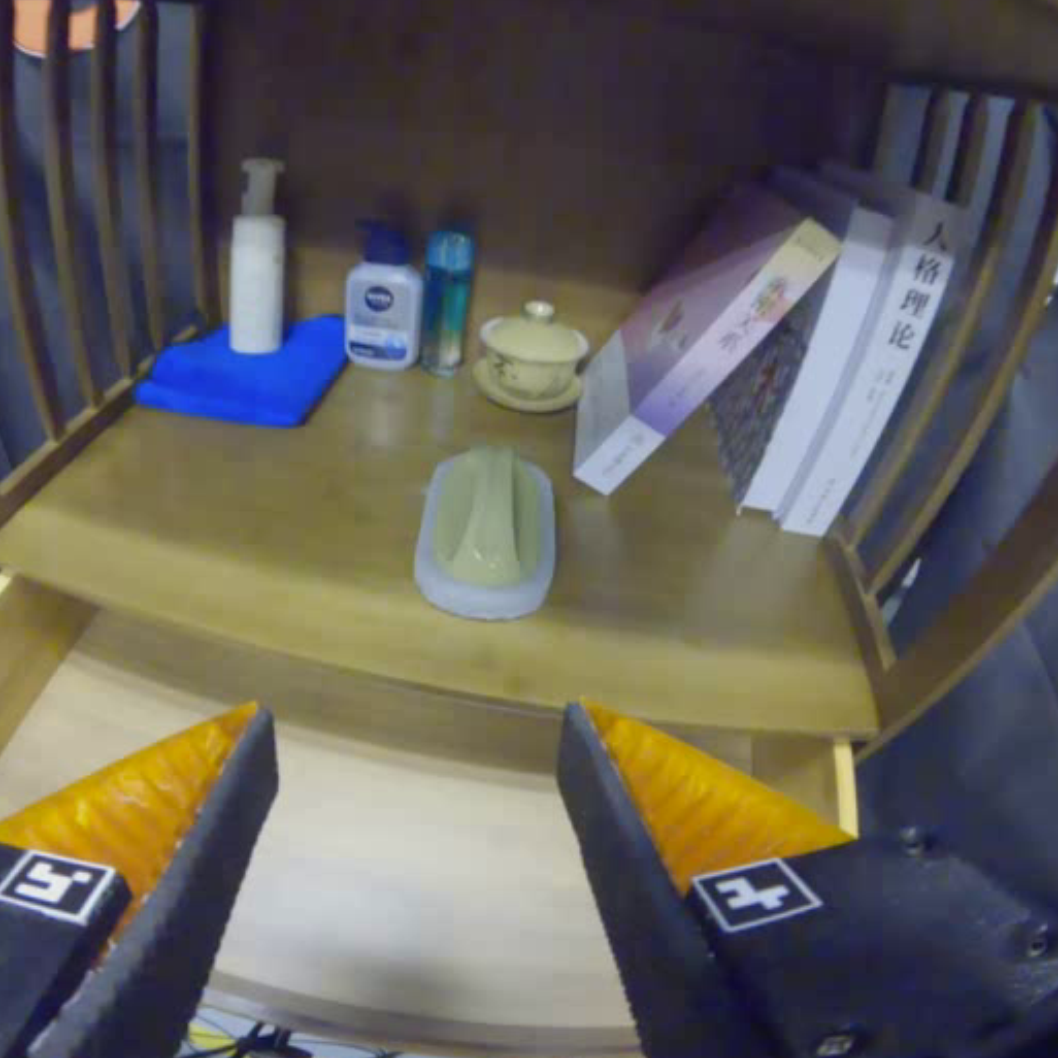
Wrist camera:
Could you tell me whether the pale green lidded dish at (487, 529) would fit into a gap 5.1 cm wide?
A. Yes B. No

B. No

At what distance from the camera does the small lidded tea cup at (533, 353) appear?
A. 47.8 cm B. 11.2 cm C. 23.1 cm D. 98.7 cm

A. 47.8 cm

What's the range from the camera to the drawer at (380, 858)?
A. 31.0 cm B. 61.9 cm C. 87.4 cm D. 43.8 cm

A. 31.0 cm

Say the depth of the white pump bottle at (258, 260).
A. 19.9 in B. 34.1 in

A. 19.9 in

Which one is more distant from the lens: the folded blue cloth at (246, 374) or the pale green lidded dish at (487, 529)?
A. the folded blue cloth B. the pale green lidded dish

A. the folded blue cloth

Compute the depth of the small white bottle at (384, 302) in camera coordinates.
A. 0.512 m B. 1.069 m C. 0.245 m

A. 0.512 m

